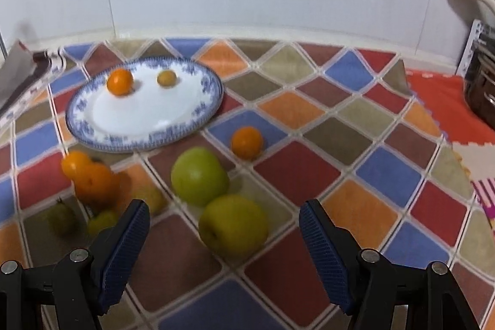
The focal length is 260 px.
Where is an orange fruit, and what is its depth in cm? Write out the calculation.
Pixel: (247, 140)
Edge pixels: (246, 126), (246, 160)
Size in the image = 160 - 126 = 34 px
Physical size: about 3.3 cm
Depth = focal length * physical size / size in the image = 260 * 3.3 / 34 = 25.2 cm
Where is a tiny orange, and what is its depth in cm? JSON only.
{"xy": [75, 161], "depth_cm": 22.6}
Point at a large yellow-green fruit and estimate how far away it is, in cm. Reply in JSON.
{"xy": [233, 225], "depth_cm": 16.4}
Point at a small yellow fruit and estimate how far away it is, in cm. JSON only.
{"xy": [167, 79], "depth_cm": 36.2}
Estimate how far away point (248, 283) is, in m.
0.170
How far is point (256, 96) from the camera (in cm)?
35.7
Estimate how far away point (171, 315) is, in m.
0.150
